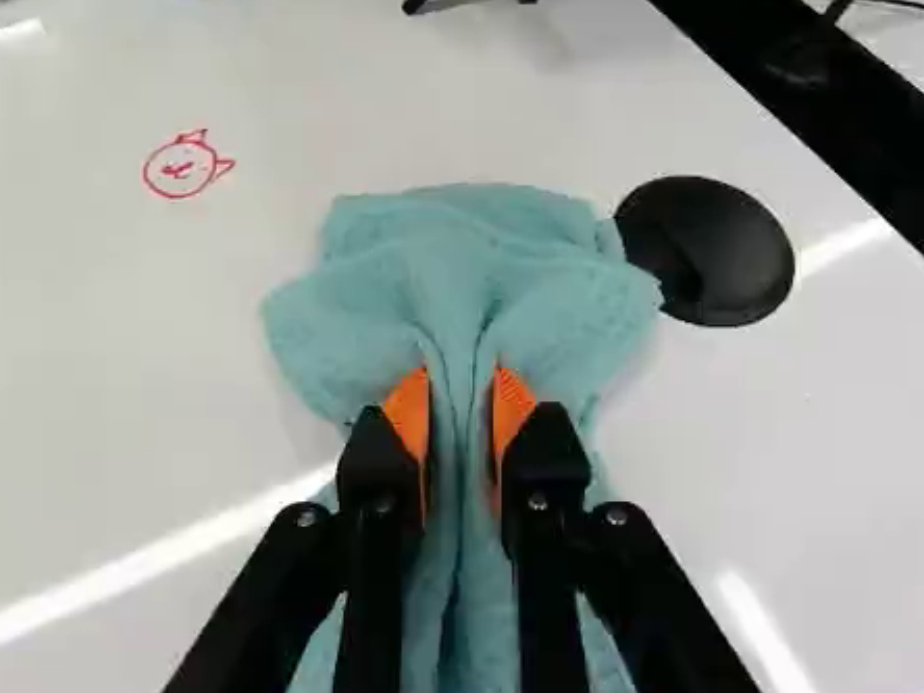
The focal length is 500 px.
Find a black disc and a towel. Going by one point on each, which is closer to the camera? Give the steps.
Black disc: at (706, 250), depth ≈ 24.7 cm
Towel: at (488, 275), depth ≈ 22.1 cm
Compare the depths: 22.1 < 24.7
Closer: towel
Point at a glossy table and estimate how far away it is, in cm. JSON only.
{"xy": [21, 371], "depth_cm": 22.4}
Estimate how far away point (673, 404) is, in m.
0.215
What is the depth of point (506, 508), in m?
0.132
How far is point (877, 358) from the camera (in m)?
0.223
